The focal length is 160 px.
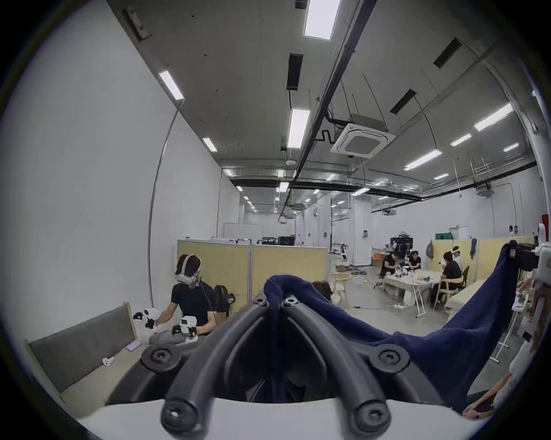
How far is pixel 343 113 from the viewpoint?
4060 mm

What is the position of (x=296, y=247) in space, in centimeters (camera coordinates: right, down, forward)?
(26.0, 33.5, 204.6)

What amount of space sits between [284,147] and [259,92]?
120.29 inches

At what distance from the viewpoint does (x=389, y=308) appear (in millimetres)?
2642

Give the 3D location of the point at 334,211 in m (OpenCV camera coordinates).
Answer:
(3.011, -0.487, 7.992)

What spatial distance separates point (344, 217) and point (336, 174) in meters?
2.325

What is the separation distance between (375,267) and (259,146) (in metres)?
7.799

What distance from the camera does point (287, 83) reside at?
10.546ft

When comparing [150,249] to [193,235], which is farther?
[193,235]

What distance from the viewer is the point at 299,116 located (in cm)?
228.2

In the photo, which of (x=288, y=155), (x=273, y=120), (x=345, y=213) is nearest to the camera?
(x=273, y=120)

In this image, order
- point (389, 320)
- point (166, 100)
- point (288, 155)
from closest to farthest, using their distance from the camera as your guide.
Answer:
point (166, 100)
point (389, 320)
point (288, 155)

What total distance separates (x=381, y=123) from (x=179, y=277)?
3739 mm

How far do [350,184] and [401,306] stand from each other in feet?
19.316

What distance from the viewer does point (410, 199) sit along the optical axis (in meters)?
7.004

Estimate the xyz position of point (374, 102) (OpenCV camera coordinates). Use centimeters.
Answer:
(288.8, -343.4, 333.8)

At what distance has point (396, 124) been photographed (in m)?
3.936

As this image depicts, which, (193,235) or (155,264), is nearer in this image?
(155,264)

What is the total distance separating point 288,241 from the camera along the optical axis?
7252 mm

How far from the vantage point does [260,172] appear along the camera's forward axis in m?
7.031

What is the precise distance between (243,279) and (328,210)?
21.818 feet

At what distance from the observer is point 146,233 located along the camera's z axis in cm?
134.6

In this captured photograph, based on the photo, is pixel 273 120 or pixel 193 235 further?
pixel 273 120
